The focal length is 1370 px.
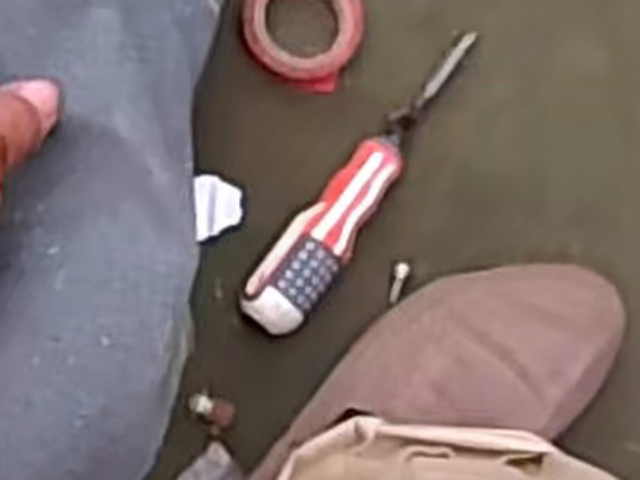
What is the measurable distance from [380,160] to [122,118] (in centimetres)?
27.1

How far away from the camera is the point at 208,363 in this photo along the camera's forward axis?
71.0cm

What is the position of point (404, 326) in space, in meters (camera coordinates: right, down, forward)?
(0.042, 0.043, 0.691)

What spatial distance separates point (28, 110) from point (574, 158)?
382 mm

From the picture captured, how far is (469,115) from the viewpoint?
2.444 ft

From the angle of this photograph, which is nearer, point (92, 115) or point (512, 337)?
point (92, 115)

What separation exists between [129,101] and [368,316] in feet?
0.942

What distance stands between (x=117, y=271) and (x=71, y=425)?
5.8 centimetres

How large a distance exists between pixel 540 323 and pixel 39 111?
343 millimetres

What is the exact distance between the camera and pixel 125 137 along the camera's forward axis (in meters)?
0.455

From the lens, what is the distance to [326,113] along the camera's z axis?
2.413 ft

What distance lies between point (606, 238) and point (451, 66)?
0.122 m

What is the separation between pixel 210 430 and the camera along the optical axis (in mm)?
702

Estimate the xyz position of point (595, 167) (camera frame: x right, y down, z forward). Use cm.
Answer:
(14.6, -3.9, 74.8)

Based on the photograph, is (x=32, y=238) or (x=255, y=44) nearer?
(x=32, y=238)

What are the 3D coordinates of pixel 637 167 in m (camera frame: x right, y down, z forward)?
(0.168, -0.039, 0.748)

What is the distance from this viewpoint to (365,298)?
0.715 meters

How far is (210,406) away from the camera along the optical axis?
0.695 m

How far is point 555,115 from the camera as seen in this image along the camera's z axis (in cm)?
75.0

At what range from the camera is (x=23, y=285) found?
44.1cm
